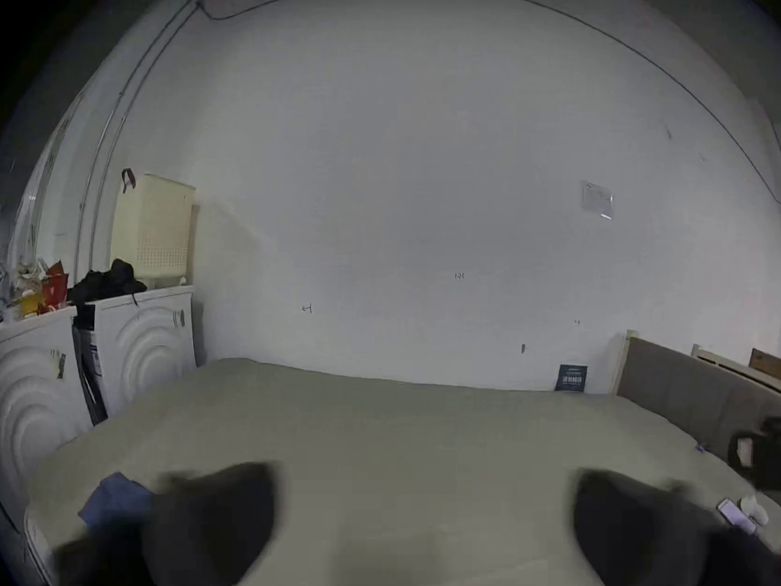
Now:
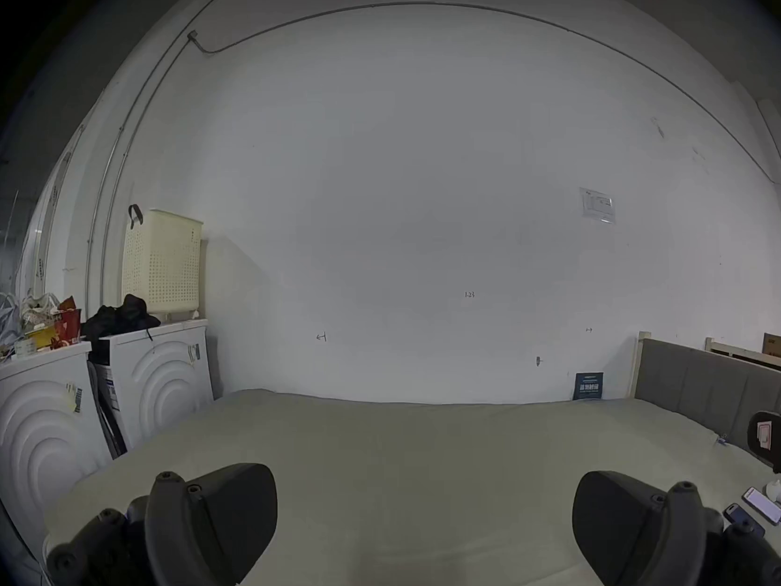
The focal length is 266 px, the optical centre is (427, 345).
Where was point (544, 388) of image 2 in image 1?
[527, 376]
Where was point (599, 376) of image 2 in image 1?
[583, 369]
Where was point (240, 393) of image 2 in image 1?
[223, 361]
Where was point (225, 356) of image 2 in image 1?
[210, 323]
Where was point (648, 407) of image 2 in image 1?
[630, 405]
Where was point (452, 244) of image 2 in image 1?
[446, 223]
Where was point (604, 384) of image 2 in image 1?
[587, 378]
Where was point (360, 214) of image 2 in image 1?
[355, 186]
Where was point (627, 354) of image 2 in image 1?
[612, 350]
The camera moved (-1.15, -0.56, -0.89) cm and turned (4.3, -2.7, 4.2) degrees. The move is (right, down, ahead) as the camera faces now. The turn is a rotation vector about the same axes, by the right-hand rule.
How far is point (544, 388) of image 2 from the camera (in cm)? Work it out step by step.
Match in image 1: (527, 376)
Lens distortion: too large to triangulate
Depth by eye: about 117.5 cm
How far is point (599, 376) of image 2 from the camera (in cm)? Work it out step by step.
Match in image 1: (583, 369)
Lens distortion: too large to triangulate
Depth by eye: about 117.3 cm
